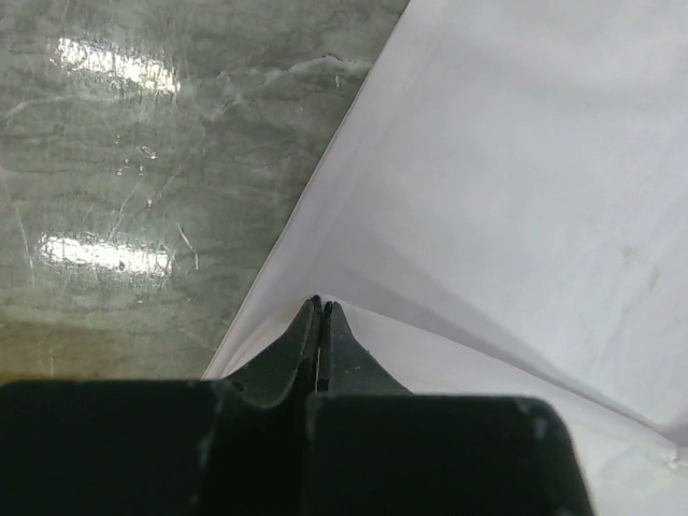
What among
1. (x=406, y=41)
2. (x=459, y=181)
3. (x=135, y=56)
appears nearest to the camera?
(x=135, y=56)

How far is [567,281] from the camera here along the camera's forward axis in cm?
25.9

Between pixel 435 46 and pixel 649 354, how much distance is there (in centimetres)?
27.7

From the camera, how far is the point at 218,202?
0.608 feet

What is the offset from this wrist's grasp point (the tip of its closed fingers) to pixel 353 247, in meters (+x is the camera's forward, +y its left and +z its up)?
(0.062, -0.011, 0.024)

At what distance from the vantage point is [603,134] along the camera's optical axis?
0.227 metres

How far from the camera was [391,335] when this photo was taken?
23.9 cm

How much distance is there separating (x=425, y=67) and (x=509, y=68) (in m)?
0.044

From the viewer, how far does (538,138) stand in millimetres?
217

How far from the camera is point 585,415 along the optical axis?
1.038 feet

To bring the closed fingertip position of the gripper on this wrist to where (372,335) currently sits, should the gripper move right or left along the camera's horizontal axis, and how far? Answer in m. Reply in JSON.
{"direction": "right", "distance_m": 0.023}

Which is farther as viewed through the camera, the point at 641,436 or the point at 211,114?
the point at 641,436

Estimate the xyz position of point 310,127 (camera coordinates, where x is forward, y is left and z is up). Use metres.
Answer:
(0.184, 0.014, 0.058)

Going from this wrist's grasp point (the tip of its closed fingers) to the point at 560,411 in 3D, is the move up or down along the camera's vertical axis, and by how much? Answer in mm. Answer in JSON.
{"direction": "down", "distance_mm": 92}

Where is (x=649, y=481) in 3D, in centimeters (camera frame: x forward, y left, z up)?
(37.3, -27.5, -19.7)

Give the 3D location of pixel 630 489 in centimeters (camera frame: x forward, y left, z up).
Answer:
(36.9, -25.5, -20.3)

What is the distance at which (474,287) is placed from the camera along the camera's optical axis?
0.791 feet

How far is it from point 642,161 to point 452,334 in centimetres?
14.9

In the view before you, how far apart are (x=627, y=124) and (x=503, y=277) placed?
0.350 ft

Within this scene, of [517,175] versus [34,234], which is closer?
[34,234]

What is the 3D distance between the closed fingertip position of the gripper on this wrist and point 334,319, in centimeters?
2.8

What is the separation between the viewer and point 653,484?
1.231 feet

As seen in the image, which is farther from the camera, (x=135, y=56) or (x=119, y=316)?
(x=119, y=316)

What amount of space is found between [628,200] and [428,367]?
0.156m

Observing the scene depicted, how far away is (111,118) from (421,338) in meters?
0.189

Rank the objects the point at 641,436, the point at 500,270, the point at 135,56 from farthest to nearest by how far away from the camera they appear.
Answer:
1. the point at 641,436
2. the point at 500,270
3. the point at 135,56

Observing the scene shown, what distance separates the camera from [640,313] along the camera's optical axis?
0.948 feet
